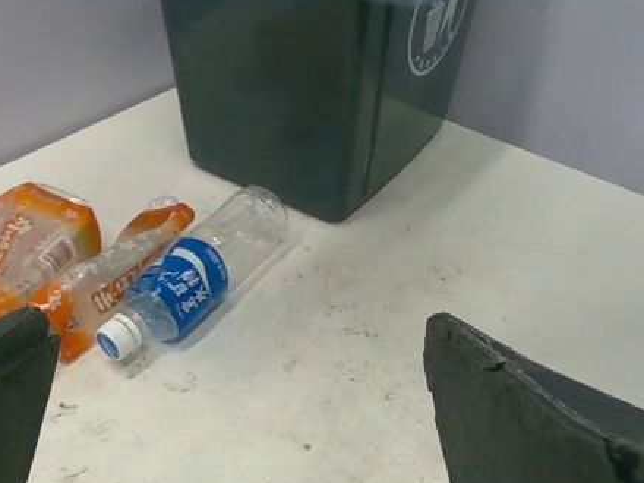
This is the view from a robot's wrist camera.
Q: What is the depth value of the point at (308,174)? Tell me briefly.
A: I'd say 62.5cm.
Q: How do the point at (79,322) and the point at (416,214) compare, which is closer to the camera? Tell me briefly.
A: It looks like the point at (79,322) is nearer.
Q: Between the point at (420,51) and the point at (587,457), what's closest to the camera? Tell me briefly.
A: The point at (587,457) is the nearer one.
Q: Roughly how far is the point at (416,214) from the point at (249,19) in the actual scene? Tell me briefly.
A: It's about 26.2cm.
Q: Determine whether the point at (66,15) or the point at (249,19) is closer to the camera. Tell me briefly.
A: Looks like the point at (249,19).
Q: I'm wondering how far the point at (79,322) is from the point at (308,174). Tell me briefly.
A: 25.9cm
Q: How far is the point at (587,457) from the point at (66,15)? Tell me briefly.
A: 76.1cm or so.
